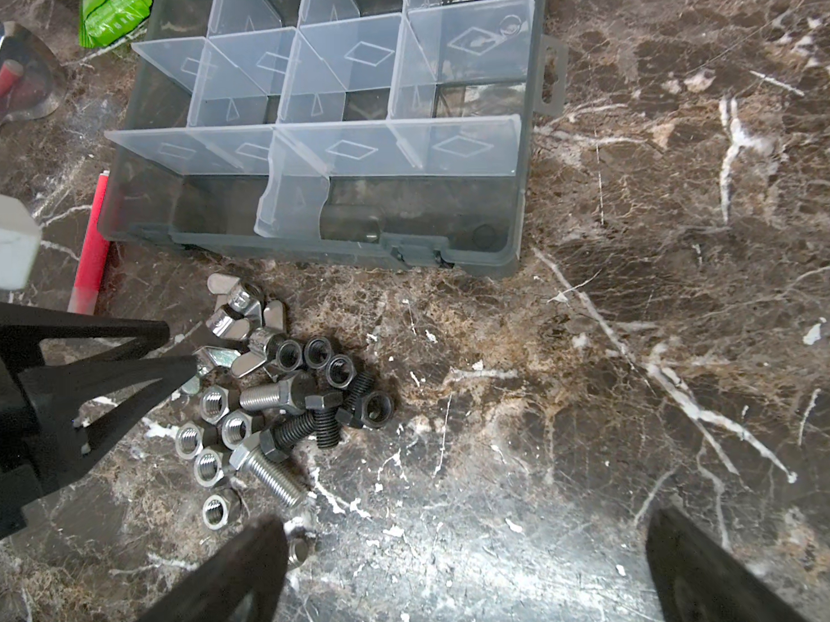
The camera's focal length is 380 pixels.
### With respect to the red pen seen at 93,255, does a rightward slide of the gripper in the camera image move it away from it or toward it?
away from it

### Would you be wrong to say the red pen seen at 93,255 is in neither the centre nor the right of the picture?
no

